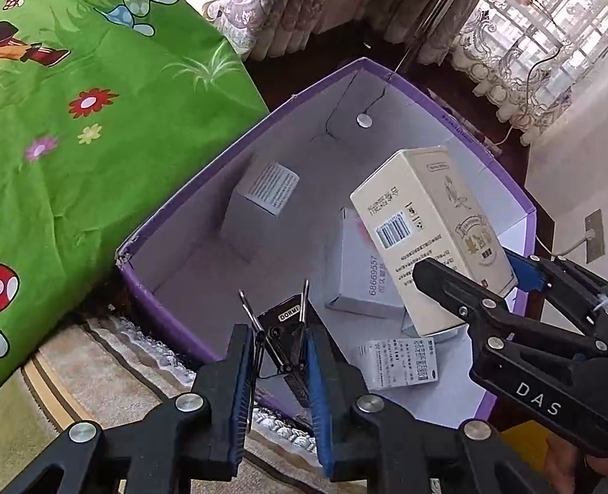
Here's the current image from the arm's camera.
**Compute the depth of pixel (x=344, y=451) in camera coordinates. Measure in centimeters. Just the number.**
7

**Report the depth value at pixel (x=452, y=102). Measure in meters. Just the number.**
1.49

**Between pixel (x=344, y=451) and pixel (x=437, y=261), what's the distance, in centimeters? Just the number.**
12

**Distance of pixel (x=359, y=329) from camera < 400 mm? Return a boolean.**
True

